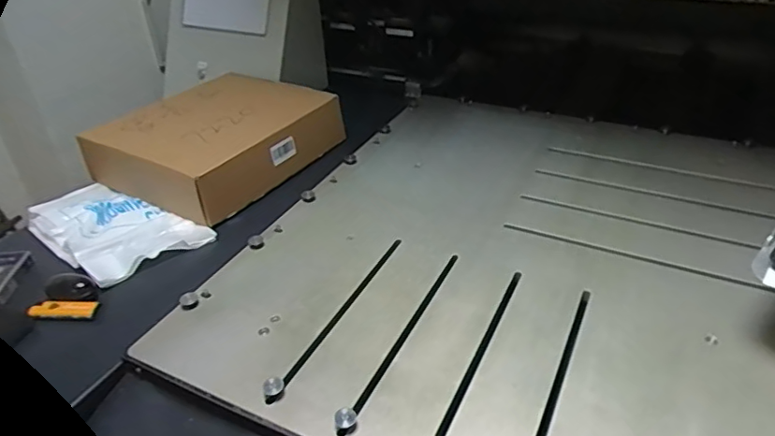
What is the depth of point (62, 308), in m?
0.628
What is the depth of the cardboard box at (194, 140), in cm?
90.0
